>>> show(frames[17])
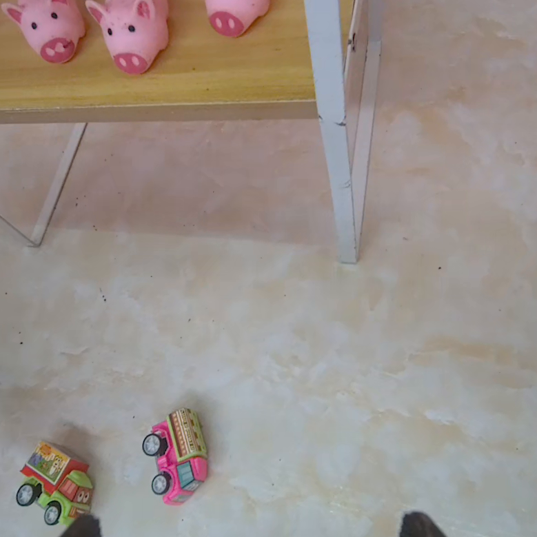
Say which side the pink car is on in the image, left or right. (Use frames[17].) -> left
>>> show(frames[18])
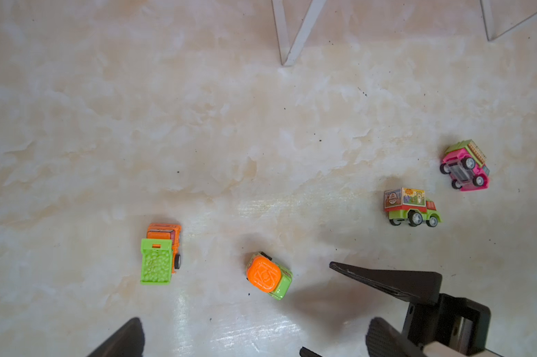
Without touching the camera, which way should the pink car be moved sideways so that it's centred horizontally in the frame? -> left
